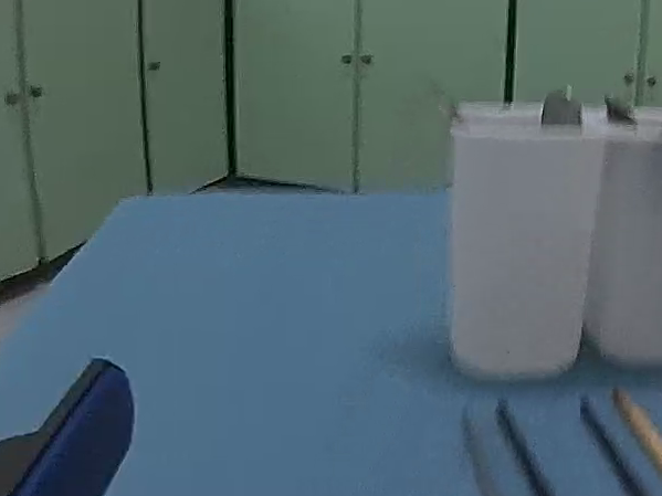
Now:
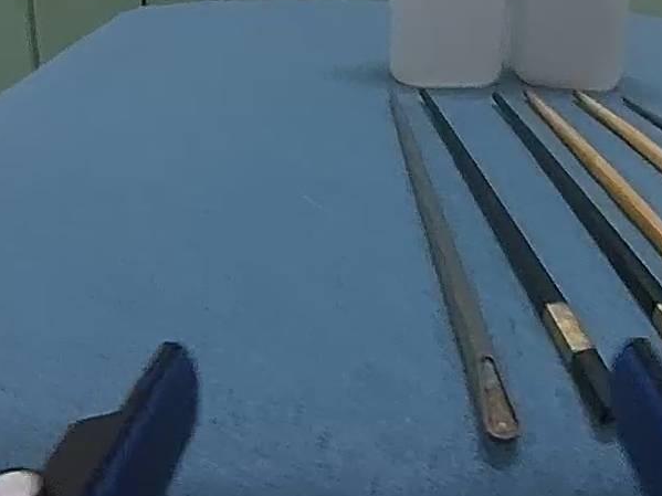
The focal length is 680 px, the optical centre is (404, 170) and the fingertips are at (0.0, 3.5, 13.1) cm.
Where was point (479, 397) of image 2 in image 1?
out of view
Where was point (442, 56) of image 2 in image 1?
[517, 343]
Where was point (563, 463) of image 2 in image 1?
out of view
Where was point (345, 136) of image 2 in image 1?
[413, 485]
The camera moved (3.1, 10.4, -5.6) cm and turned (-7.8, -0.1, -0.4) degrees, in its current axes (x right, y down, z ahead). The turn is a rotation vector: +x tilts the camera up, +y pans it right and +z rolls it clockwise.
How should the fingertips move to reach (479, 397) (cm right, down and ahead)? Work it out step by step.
In image 1: out of view, so can't triangulate
Depth by eye ≈ 14.5 cm
Right of the camera ≈ 1.7 cm
Down from the camera ≈ 5.1 cm
From the fingertips = (right, down, depth) − fingertips = (1.7, 5.1, 14.5) − (0.0, 3.5, 13.1) = (1.7, 1.6, 1.4) cm
Between the fingers? no
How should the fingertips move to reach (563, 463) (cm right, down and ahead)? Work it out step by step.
In image 1: out of view, so can't triangulate
Depth by eye ≈ 13.3 cm
Right of the camera ≈ 3.4 cm
Down from the camera ≈ 6.3 cm
From the fingertips = (right, down, depth) − fingertips = (3.4, 6.3, 13.3) − (0.0, 3.5, 13.1) = (3.4, 2.8, 0.2) cm
Between the fingers? no
